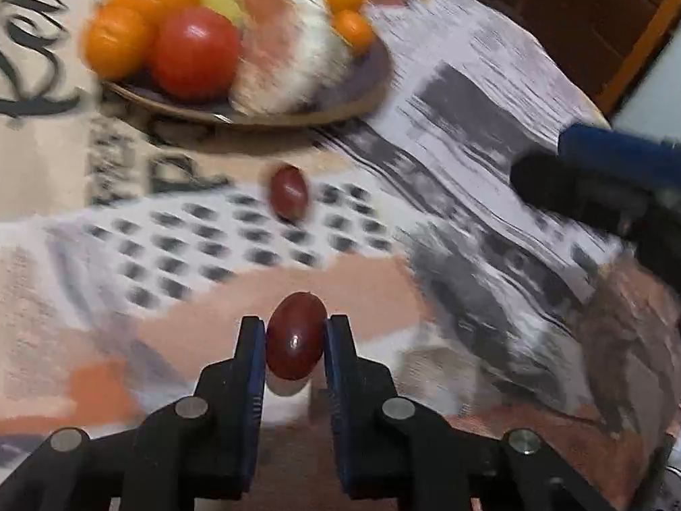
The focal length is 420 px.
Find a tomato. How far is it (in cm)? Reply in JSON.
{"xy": [197, 48], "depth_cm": 18.1}
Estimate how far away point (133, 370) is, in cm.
13.6
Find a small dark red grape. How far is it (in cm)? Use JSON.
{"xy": [294, 329], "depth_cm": 12.0}
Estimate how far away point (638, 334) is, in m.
0.18
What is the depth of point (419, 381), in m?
0.15
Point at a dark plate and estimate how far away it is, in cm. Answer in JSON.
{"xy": [365, 85], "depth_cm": 23.4}
